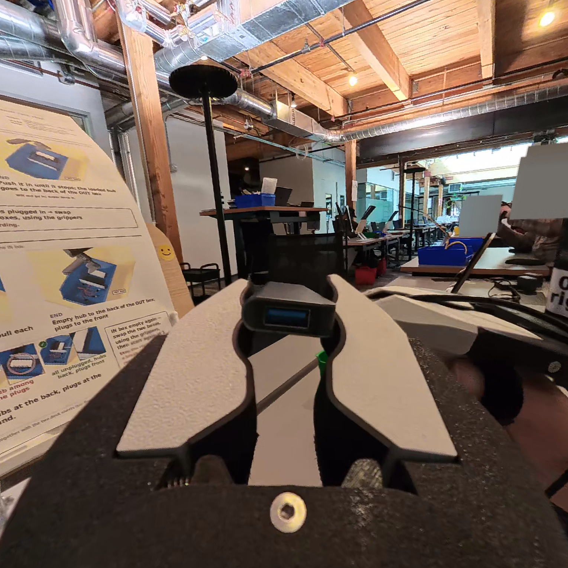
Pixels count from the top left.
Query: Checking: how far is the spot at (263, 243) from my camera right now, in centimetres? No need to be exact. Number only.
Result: 323
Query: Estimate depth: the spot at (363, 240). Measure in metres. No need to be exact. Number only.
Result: 4.83
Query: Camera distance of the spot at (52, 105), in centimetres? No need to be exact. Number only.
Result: 333
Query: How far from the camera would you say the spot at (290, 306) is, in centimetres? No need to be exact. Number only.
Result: 8
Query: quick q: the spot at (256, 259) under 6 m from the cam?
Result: yes
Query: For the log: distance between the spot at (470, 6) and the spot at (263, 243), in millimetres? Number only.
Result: 3848
